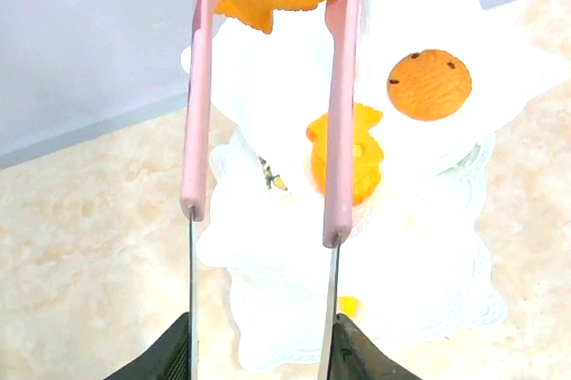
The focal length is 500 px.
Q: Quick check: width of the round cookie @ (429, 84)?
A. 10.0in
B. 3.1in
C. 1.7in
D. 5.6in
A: C.
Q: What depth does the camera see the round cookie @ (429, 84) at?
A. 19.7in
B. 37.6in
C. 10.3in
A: C.
